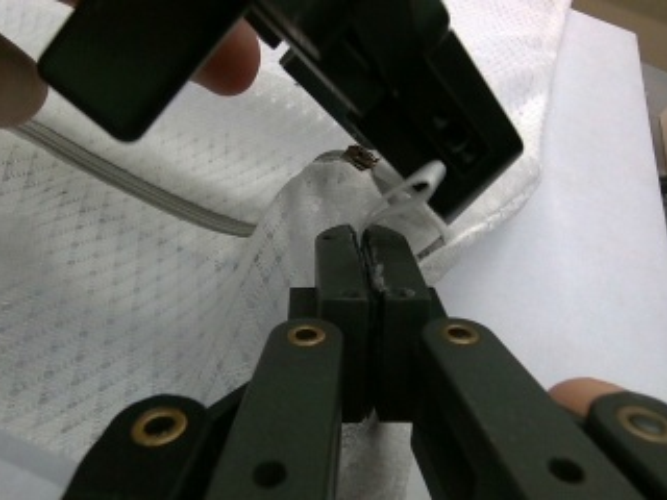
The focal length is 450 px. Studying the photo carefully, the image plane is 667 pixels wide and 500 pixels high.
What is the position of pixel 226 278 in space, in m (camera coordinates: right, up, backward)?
(-0.036, -0.009, -0.153)

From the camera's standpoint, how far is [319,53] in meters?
0.076

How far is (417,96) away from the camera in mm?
94

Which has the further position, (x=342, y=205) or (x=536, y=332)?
(x=536, y=332)

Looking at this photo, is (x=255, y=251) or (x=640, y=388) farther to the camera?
(x=640, y=388)

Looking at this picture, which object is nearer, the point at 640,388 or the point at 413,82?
the point at 413,82

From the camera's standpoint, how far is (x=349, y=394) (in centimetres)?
8.0

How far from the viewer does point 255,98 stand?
20.3cm

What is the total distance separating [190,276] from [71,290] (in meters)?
0.036

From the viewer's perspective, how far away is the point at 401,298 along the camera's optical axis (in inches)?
3.03

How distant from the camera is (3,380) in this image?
11.8 centimetres

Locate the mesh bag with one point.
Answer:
[99,290]

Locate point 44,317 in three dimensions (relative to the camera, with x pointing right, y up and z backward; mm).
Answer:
(-85, -20, -132)

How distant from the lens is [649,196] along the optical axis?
0.802ft

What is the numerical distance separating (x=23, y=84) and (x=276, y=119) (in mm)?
114

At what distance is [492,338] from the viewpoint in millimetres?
71

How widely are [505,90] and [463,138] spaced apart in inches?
7.71
